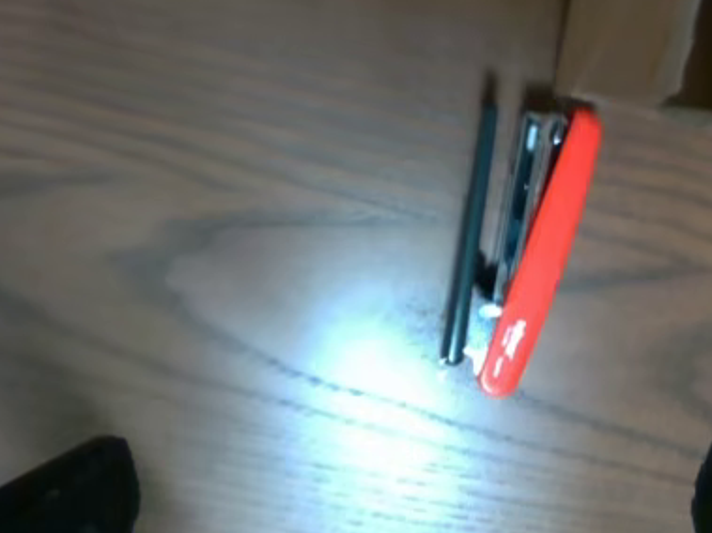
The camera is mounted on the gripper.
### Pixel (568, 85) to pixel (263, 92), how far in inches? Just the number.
4.0

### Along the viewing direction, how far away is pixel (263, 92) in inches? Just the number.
8.5

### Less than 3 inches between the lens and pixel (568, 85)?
Nope.

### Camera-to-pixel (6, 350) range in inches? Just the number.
10.1

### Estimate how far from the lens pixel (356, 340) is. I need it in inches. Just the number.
9.4

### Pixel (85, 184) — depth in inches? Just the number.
9.2

